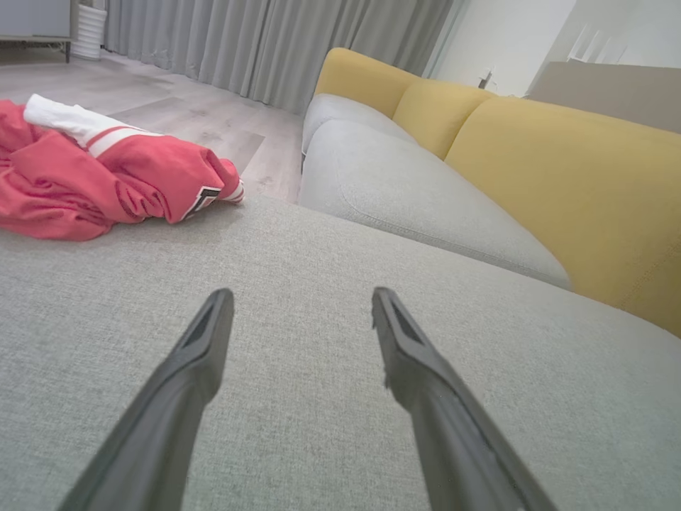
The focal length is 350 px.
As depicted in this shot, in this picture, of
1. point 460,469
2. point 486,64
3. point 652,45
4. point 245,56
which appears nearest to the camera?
point 460,469

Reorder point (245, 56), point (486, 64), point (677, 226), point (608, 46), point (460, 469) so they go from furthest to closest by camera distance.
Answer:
point (245, 56) > point (486, 64) > point (608, 46) > point (677, 226) > point (460, 469)

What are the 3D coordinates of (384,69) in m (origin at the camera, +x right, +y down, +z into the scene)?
(0.323, -1.369, 2.652)

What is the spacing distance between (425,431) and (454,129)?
1.834 meters

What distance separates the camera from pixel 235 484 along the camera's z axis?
0.149 m

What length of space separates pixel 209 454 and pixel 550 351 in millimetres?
315

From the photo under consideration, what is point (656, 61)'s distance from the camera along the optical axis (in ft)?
4.883

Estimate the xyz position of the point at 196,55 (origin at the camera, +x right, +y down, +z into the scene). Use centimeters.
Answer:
(-137.3, -192.5, 324.3)

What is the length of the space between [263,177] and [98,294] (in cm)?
149.2

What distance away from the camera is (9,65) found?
1.725 metres

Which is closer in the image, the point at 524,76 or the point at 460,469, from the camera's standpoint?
the point at 460,469

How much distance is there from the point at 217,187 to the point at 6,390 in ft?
0.658

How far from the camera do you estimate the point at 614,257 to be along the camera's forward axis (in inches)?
30.25

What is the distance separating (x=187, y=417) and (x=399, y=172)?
89.5cm

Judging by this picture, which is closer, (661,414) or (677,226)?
(661,414)

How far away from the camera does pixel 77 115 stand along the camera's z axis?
0.243 metres

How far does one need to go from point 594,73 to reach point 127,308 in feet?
5.924

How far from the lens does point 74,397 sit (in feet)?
0.487

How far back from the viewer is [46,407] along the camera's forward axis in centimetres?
14.1

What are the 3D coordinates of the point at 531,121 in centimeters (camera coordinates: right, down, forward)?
(61.4, -43.4, 119.6)

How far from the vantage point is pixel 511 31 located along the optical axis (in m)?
2.117

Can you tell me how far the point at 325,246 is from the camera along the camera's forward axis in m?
0.360

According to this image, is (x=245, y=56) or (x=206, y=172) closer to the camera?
(x=206, y=172)
